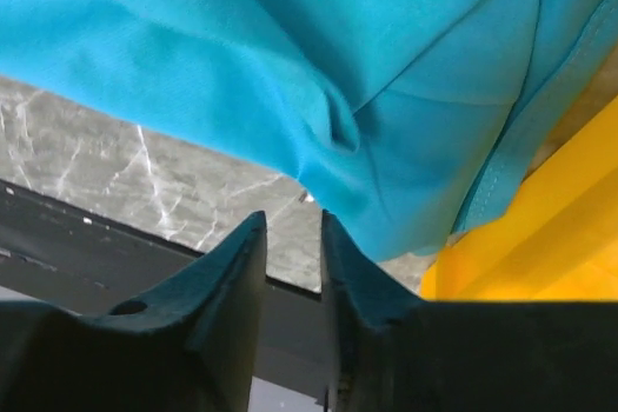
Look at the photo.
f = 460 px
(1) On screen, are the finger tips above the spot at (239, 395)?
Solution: Yes.
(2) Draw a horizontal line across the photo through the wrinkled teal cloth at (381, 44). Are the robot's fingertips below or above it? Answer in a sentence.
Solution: The robot's fingertips appear below the wrinkled teal cloth at (381, 44) in the photo.
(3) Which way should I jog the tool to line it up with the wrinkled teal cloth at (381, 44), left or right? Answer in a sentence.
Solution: From the hand's current position, the wrinkled teal cloth at (381, 44) is to the right.
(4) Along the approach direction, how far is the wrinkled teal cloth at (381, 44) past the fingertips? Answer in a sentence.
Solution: Along the tool axis, the wrinkled teal cloth at (381, 44) sits beyond the tool tip by 5.0 cm.
